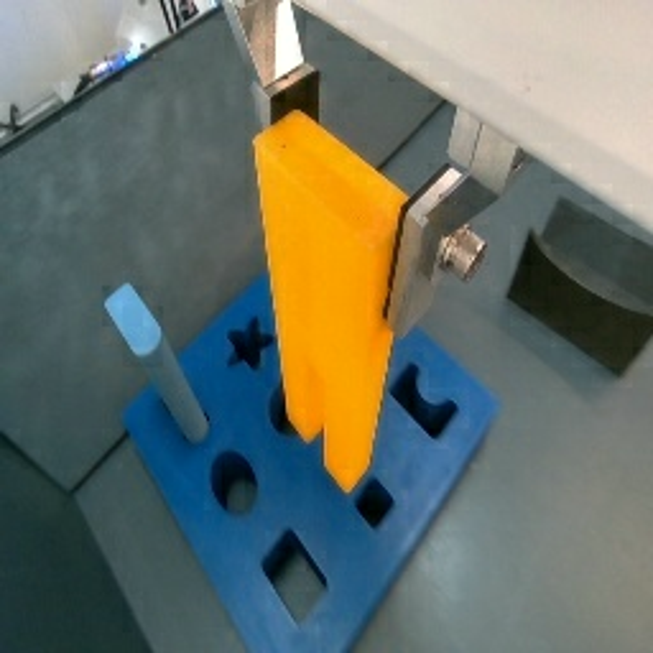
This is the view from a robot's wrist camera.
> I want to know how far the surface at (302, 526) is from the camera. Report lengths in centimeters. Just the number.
29.2
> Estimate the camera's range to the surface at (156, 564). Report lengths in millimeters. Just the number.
335
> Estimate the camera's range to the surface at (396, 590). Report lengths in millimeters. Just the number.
312
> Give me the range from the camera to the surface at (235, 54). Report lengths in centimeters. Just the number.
43.5
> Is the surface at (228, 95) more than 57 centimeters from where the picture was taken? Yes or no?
No.
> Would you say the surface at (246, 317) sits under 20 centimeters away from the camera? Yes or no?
No.
